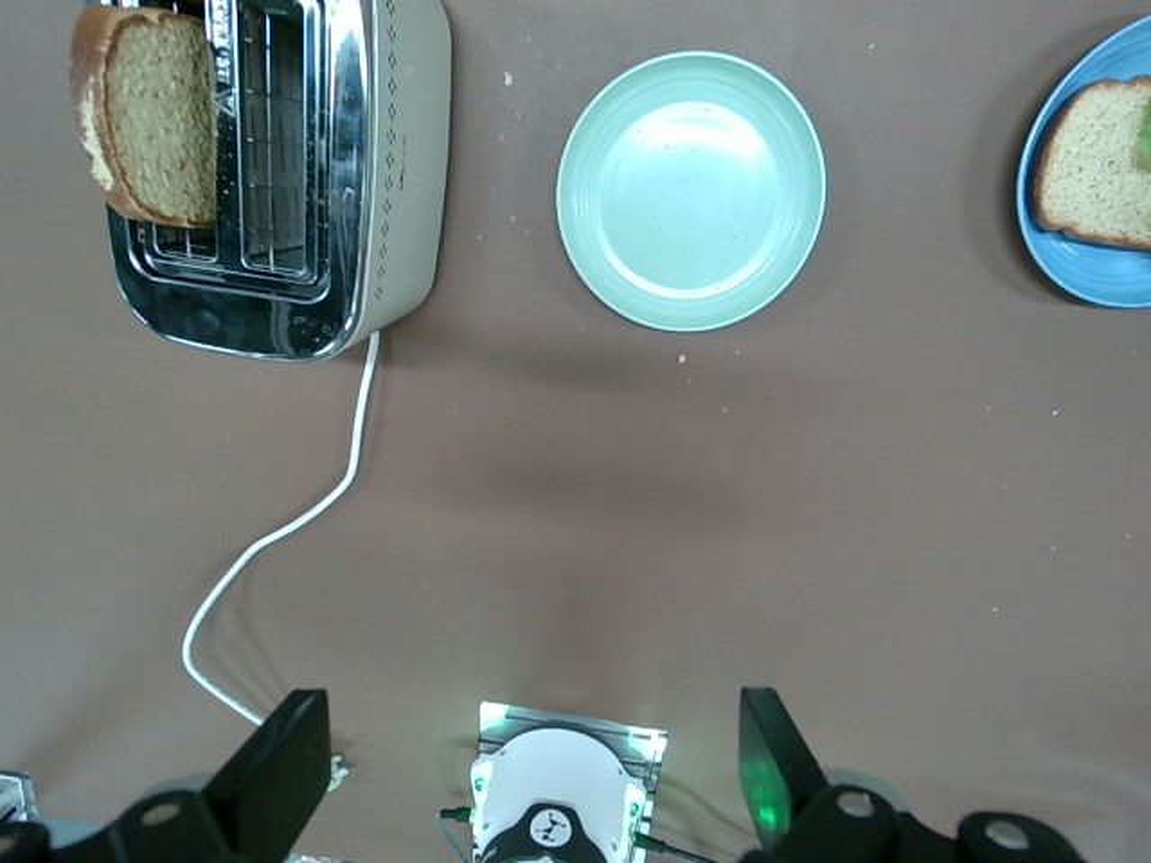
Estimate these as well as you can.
position of the slice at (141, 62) wrt camera, x right, y down, z forward, units mm?
Answer:
[-218, -187, 342]
Please provide the camera-relative position of the toaster as an (x, y, z) triple in mm, using the convention x right, y down, z forward.
Answer:
[-130, -184, 364]
